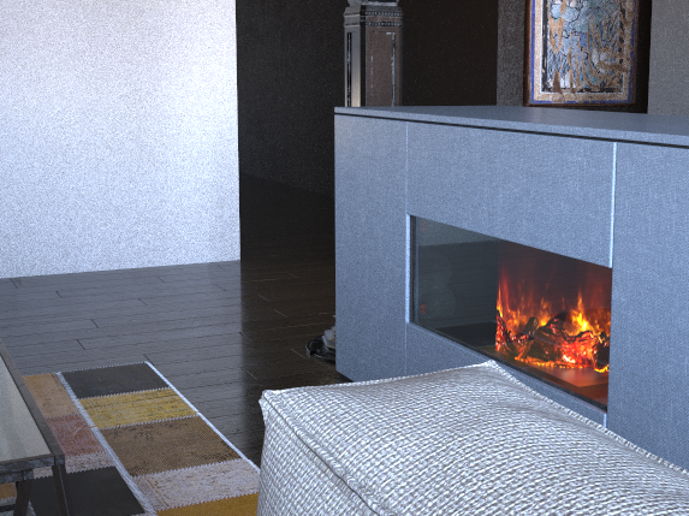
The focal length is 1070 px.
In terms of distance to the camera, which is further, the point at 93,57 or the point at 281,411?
the point at 93,57

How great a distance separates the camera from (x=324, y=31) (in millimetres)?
8085

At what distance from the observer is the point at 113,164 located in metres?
5.13

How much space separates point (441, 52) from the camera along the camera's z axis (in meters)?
6.45

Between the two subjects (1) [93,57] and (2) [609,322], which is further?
(1) [93,57]

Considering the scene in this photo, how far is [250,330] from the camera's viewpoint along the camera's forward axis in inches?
157

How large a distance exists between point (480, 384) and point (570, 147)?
1.25m

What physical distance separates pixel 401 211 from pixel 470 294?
383mm

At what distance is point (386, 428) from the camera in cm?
90

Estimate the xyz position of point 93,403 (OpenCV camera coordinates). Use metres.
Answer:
(-0.71, 0.41, 3.10)

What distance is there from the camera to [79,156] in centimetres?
506

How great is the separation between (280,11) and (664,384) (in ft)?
24.3

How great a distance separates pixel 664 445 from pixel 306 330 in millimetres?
2152

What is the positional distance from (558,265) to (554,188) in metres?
0.17

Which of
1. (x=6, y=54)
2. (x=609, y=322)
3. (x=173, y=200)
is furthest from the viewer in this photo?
(x=173, y=200)

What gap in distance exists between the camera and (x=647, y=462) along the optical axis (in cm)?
82

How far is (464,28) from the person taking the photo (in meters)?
6.18

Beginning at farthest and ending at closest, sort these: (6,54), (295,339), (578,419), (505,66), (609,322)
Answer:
(505,66) → (6,54) → (295,339) → (609,322) → (578,419)

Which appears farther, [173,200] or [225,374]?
[173,200]

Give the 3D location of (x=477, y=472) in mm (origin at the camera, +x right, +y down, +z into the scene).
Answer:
(100, 159, 792)

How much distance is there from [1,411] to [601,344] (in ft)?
3.72

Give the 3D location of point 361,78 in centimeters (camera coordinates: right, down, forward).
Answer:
(6, -58, 347)

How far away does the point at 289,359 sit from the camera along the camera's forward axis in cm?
358
